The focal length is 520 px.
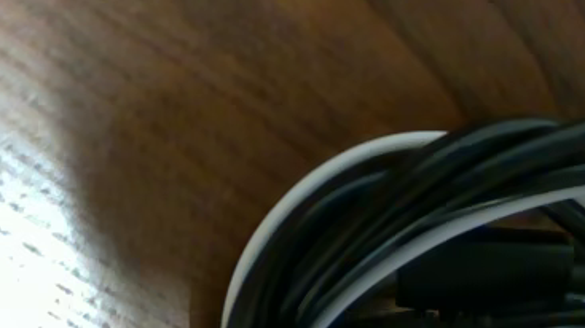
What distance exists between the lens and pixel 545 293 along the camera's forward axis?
0.308ft

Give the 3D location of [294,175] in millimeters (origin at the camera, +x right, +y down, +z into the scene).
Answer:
(0, 2, 92)

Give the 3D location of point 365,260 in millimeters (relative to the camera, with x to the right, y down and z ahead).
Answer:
(12, 16, 89)

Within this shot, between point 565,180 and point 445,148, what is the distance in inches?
0.84

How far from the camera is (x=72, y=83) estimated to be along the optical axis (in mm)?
79

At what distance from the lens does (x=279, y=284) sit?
0.090 m

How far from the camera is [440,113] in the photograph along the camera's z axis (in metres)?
0.095

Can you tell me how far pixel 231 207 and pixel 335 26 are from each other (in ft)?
0.116

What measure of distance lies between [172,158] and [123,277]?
0.025 metres

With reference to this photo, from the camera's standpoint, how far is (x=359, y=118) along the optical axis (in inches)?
3.60

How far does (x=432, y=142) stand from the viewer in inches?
3.49

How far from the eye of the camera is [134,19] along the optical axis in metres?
0.079

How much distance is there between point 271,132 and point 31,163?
0.040 meters

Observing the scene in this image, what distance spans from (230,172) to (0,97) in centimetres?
3.9

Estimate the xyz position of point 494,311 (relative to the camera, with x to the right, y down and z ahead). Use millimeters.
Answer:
(36, 26, 94)

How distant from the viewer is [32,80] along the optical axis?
7.8 cm

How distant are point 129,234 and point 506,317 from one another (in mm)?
67

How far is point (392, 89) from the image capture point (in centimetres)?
9.1
